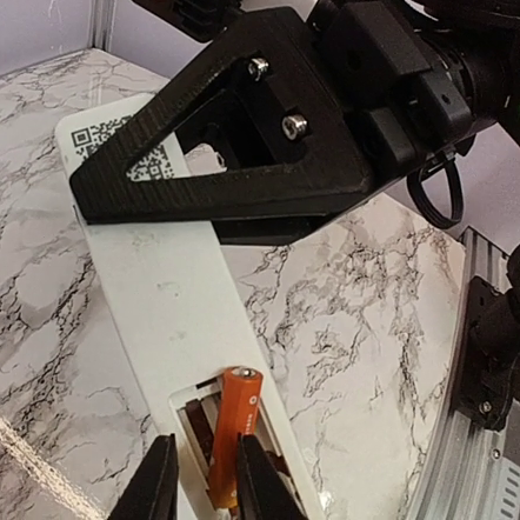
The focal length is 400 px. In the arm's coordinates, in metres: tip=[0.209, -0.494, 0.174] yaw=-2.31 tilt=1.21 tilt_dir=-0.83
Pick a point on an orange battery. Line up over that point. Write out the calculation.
Orange battery: at (240, 384)
Where the gripper would land: (206, 452)
Offset right in the picture ~ 0.006 m
Offset up in the picture ~ 0.013 m
Picture right, in the arm's axes = (cos(yaw), sin(yaw)) = (cos(-2.31), sin(-2.31)) = (-0.674, -0.739)
Picture up, in the arm's axes = (-sin(yaw), cos(yaw)) = (0.739, -0.674)
Move = offset right * picture right + offset up * picture up = 0.006 * (-0.674, -0.739) + 0.013 * (0.739, -0.674) = (0.006, -0.013) m
Goal = tip + move = (0.209, -0.494) + (0.006, -0.013) = (0.215, -0.507) m
Length of the move = sqrt(0.006**2 + (-0.013)**2) = 0.014 m
Already lined up (within 0.02 m)? 0.014 < 0.02, so yes
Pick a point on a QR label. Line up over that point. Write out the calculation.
QR label: at (154, 166)
Where the gripper would land: (206, 452)
Offset right in the picture ~ -0.022 m
Offset up in the picture ~ 0.068 m
Picture right, in the arm's axes = (cos(yaw), sin(yaw)) = (cos(-2.31), sin(-2.31)) = (-0.674, -0.739)
Picture up, in the arm's axes = (-sin(yaw), cos(yaw)) = (0.739, -0.674)
Move = offset right * picture right + offset up * picture up = -0.022 * (-0.674, -0.739) + 0.068 * (0.739, -0.674) = (0.065, -0.030) m
Goal = tip + move = (0.209, -0.494) + (0.065, -0.030) = (0.274, -0.524) m
Length of the move = sqrt(0.065**2 + (-0.030)**2) = 0.072 m
Already lined up (within 0.02 m)? 0.072 >= 0.02, so no
